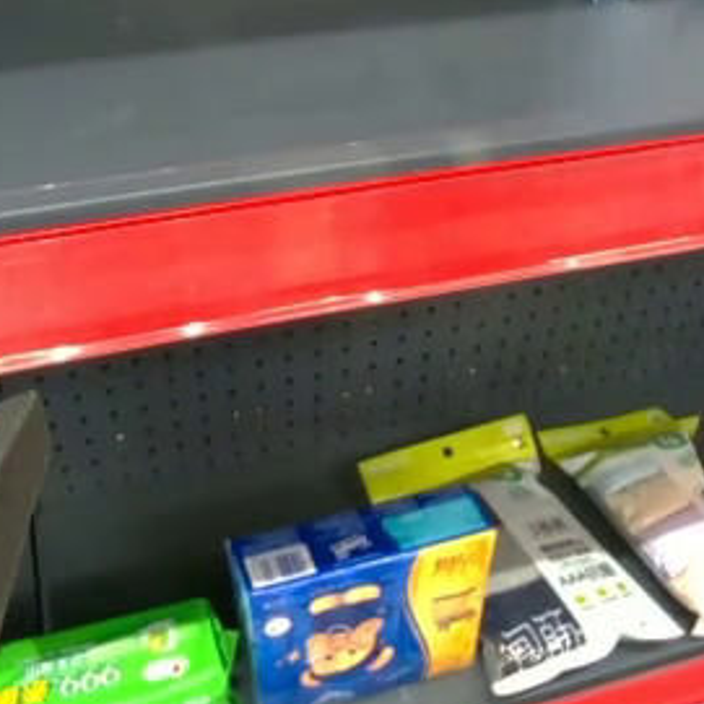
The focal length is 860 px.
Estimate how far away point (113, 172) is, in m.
0.27
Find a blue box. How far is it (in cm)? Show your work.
Pixel: (357, 583)
Opposite edges: (246, 631), (486, 574)
Span in pixels = sqrt((486 - 246)**2 + (631 - 574)**2) = 247 px
Actual span ~ 15.5 cm
Depth = focal length * actual span / span in pixels = 860 * 15.5 / 247 = 54.0 cm
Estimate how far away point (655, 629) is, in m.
0.61
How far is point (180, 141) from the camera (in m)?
0.29
